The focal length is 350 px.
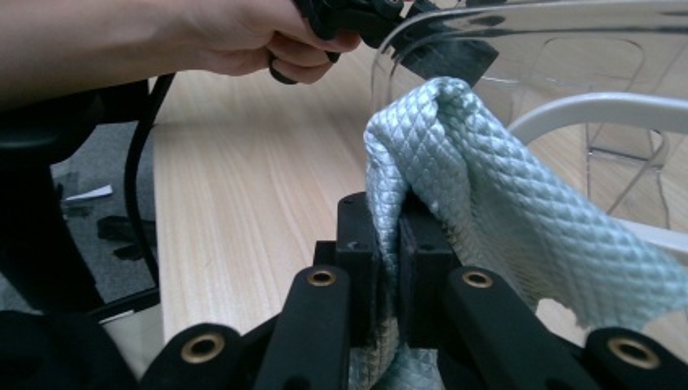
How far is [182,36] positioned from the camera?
0.699 ft

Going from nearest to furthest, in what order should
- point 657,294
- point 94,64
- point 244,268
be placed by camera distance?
point 657,294 → point 244,268 → point 94,64

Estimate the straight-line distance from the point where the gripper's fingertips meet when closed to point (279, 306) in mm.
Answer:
98

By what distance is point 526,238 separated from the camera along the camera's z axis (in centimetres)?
8.8

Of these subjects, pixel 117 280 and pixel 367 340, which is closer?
pixel 367 340

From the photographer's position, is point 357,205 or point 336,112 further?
point 336,112

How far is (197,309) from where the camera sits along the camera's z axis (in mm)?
185

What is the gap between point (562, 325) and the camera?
17.0 cm

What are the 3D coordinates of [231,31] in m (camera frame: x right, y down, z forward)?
(-0.065, -0.094, 0.202)

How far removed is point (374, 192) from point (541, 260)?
0.147 feet

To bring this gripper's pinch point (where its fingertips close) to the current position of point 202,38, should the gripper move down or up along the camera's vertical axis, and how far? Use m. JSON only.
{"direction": "up", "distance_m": 0.101}

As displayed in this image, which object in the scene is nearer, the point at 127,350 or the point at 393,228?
the point at 393,228

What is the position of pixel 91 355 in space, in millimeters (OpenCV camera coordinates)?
(-172, 110, 240)

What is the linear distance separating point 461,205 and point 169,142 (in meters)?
0.26

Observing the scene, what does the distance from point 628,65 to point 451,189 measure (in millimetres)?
350

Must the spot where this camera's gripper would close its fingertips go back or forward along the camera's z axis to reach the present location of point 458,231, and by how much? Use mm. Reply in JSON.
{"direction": "back", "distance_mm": 18}

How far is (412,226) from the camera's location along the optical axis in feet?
0.27

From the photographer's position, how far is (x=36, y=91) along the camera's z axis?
0.24 m

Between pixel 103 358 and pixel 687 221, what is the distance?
1.243 feet

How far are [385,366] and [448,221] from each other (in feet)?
0.13

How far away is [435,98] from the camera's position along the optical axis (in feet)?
0.27

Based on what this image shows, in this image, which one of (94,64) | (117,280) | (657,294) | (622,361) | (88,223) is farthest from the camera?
(88,223)

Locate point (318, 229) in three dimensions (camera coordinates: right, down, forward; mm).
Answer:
(-15, 21, 215)

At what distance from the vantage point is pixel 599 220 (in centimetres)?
7.9

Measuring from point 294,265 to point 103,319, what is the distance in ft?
0.65

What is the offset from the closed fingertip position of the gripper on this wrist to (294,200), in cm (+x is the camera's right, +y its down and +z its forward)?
(-4.1, -0.3, 12.1)

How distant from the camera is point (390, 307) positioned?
8.5 centimetres
